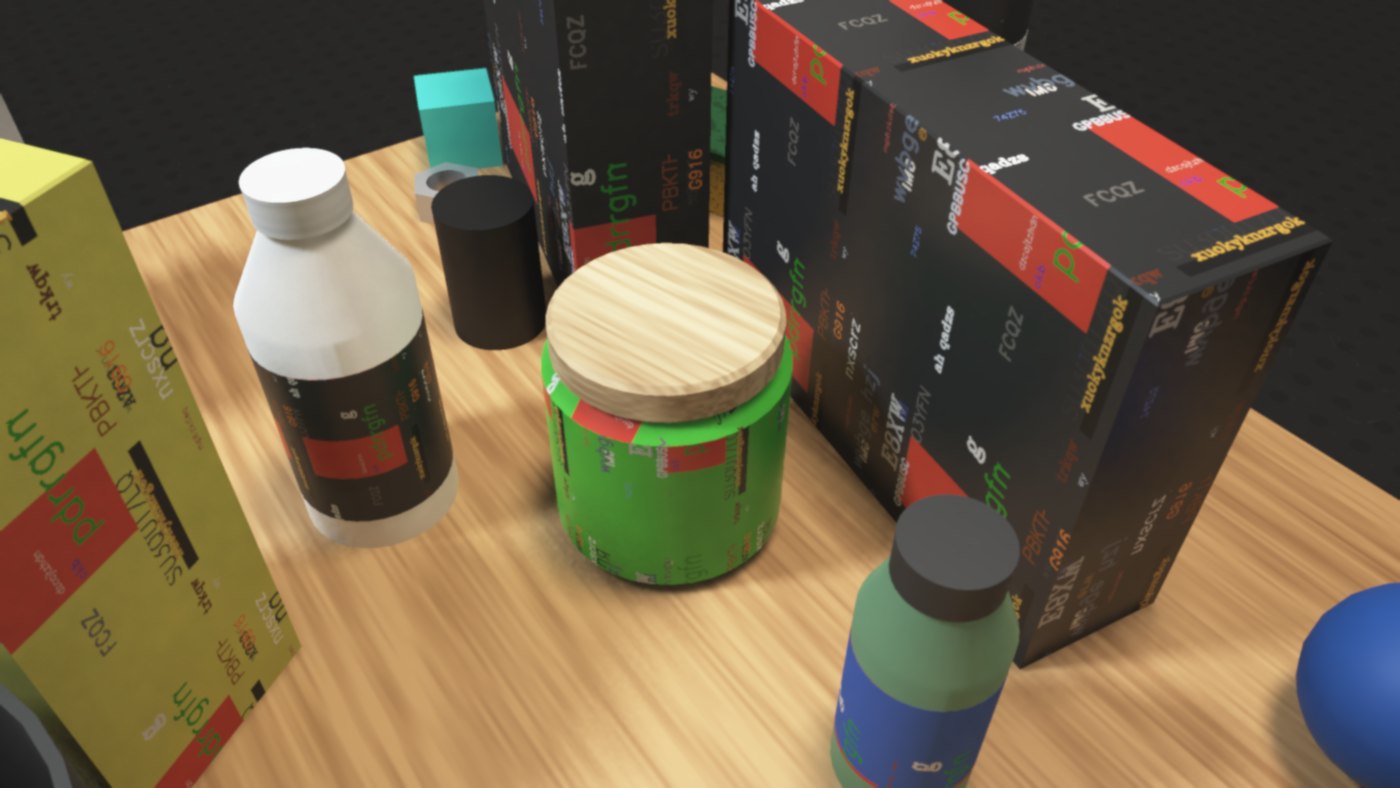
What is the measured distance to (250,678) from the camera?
13.22 inches

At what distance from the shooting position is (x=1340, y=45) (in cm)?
224.5

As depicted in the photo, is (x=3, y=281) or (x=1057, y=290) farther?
(x=1057, y=290)

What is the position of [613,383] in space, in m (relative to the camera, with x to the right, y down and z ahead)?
(-0.026, -0.003, 0.317)

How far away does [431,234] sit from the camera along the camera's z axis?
53.8 centimetres

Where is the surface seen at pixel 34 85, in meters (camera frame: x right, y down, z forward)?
(-1.296, -0.601, 2.074)

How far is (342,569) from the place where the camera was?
0.383 metres

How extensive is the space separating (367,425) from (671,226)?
0.511 feet

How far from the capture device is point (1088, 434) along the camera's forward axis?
0.286 m

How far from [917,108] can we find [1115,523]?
13.7cm

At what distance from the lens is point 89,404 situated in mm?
249

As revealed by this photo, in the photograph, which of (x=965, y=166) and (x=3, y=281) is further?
(x=965, y=166)

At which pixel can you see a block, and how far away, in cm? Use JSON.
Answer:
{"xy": [459, 119], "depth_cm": 56.2}

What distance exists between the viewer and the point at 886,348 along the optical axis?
0.367m

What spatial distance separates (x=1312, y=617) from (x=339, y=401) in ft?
1.111

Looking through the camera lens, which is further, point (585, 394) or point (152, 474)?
point (585, 394)

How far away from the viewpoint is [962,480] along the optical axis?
0.349m

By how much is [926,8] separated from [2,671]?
338 millimetres
